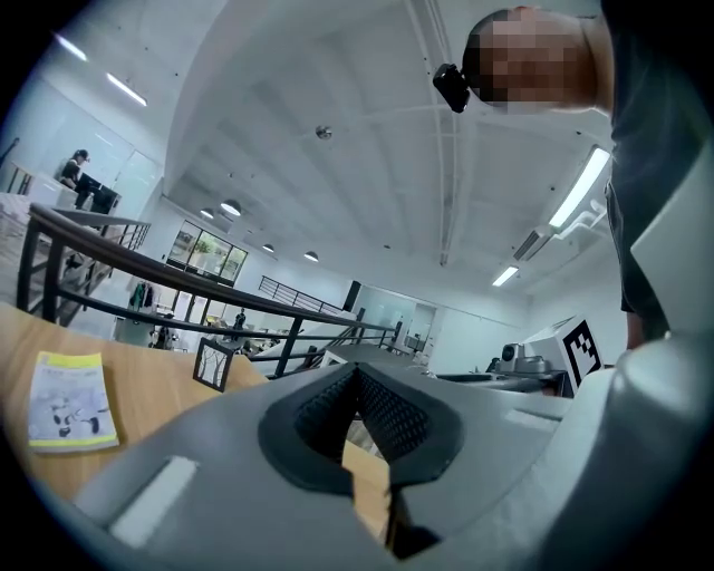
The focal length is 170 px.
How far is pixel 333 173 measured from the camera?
3.286 m

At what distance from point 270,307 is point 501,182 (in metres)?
3.291

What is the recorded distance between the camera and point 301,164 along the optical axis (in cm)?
324.6

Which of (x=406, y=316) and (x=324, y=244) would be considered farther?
(x=324, y=244)

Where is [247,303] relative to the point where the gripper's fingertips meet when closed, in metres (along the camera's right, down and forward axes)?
(-0.664, 0.075, 0.795)

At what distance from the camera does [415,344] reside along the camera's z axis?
5.384 m

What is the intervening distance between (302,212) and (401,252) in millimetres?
3750

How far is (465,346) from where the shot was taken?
14.356ft

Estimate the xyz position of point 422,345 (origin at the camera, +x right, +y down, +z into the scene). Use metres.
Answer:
(2.220, 2.115, 5.276)

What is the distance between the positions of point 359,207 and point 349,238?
216.5 cm

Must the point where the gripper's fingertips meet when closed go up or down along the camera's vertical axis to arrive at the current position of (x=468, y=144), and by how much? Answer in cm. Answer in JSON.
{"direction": "up", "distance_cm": 184.1}

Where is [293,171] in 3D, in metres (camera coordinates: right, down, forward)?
(-1.521, -2.724, 3.530)

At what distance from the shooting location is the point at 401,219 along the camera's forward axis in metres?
4.121

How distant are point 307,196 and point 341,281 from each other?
3355mm

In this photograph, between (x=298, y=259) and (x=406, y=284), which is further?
(x=298, y=259)

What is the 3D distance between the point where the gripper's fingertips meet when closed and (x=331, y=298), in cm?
660.3

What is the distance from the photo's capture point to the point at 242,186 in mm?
4628

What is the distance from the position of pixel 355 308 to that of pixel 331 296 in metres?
1.051

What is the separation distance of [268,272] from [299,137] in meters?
6.565

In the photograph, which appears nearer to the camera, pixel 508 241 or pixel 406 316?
pixel 508 241

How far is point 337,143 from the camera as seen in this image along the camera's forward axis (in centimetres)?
247.4

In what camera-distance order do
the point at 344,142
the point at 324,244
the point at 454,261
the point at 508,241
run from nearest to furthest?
the point at 344,142 < the point at 508,241 < the point at 454,261 < the point at 324,244

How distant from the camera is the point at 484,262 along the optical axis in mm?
4005

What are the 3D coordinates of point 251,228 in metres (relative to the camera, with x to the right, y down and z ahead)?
(-4.302, -2.247, 6.091)

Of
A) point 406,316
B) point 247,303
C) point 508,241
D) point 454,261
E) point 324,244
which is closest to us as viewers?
point 247,303

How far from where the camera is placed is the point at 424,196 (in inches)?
120.64

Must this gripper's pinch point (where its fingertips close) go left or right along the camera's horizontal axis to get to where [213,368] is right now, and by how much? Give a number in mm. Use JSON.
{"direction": "left", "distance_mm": 467}
